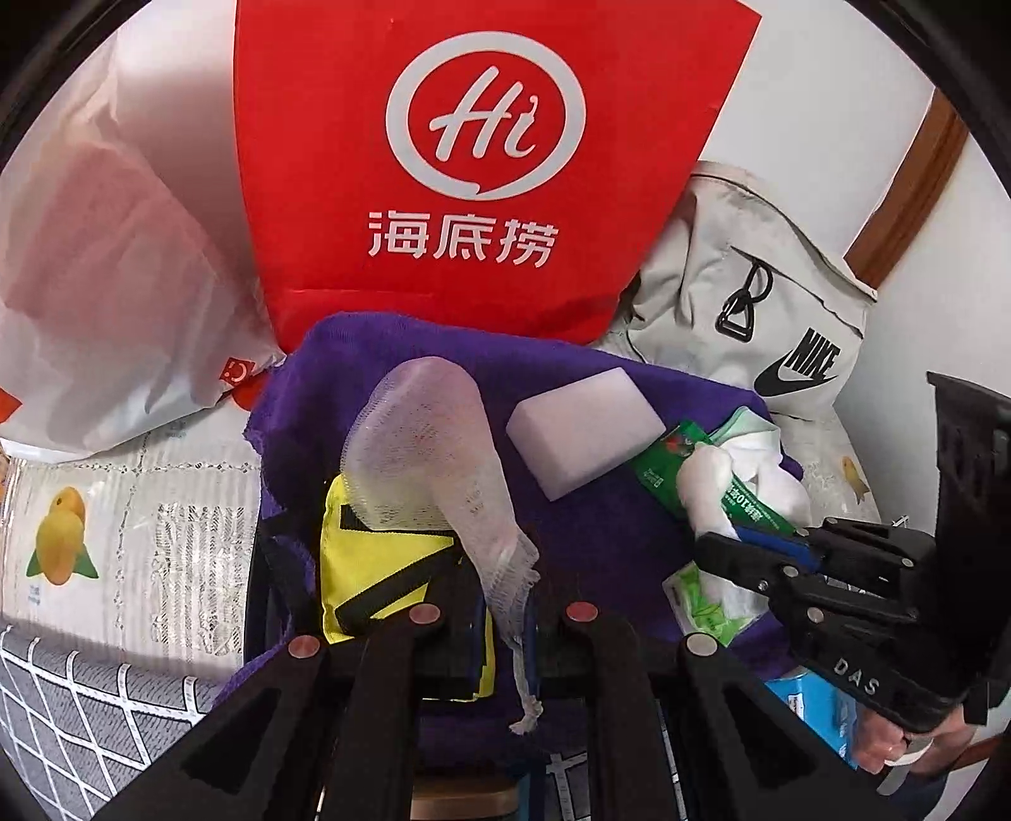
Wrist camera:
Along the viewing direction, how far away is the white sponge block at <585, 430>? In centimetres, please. 20.1 centimetres
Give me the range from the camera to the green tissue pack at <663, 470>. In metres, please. 0.228 metres
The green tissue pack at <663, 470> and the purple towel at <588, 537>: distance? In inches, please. 2.7 inches
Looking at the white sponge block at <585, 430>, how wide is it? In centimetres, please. 5.3 centimetres
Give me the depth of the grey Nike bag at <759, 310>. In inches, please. 9.2 inches
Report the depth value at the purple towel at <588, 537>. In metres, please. 0.204 metres
